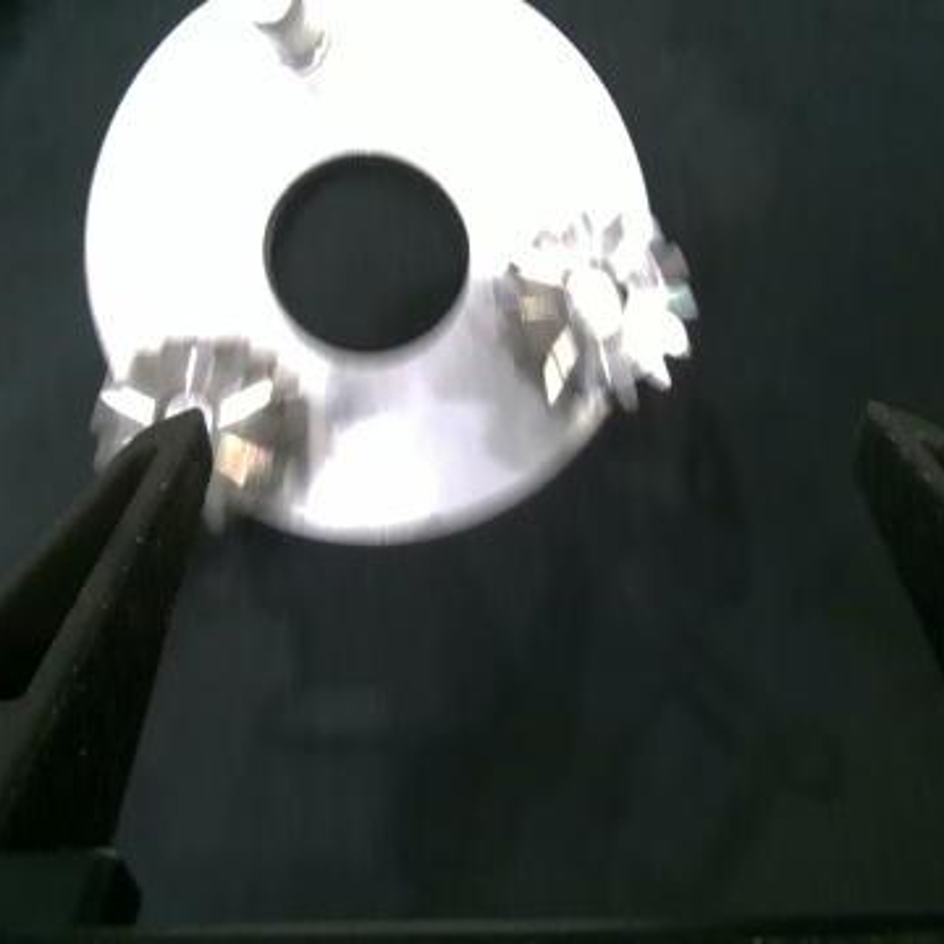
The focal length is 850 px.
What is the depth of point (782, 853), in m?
0.23
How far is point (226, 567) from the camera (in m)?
0.23
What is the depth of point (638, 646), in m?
0.23
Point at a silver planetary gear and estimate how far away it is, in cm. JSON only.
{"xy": [221, 378], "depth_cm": 19.9}
